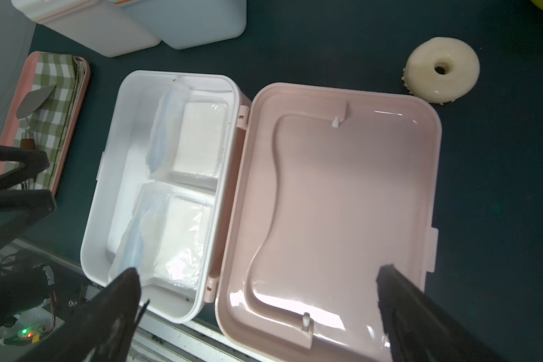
**Horizontally speaking, is the lid near (334, 201) right of the tool tip? Write 1 for yes and 0 for no.**
1

**Still short of the lid near (334, 201) after the jaws advance 10 inches straight ahead? Write 1 for yes and 0 for no.**
0

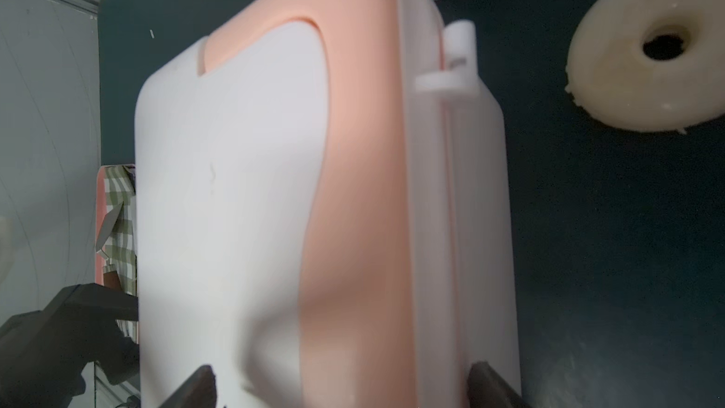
**Horizontally speaking, is the small cream toothed wheel right of the tool tip? Write 1 for yes and 0 for no.**
1

**Still short of the small cream toothed wheel after the jaws advance 2.6 inches straight ahead? Write 1 for yes and 0 for no.**
1

